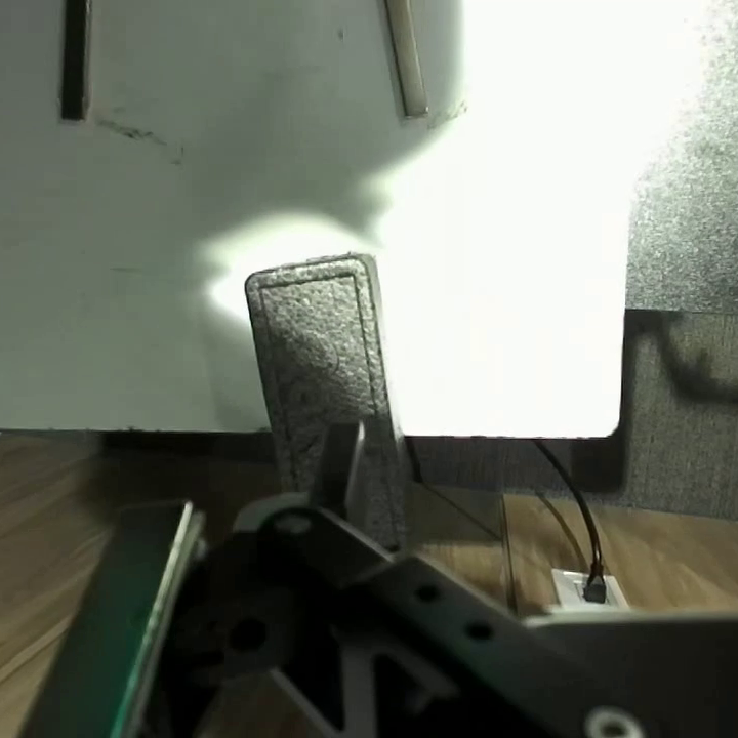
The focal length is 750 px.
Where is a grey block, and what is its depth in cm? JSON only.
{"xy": [312, 300], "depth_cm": 30.1}
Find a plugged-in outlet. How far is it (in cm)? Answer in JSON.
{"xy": [567, 580], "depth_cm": 96.9}
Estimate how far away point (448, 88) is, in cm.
30.5
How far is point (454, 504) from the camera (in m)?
1.240
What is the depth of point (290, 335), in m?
0.304
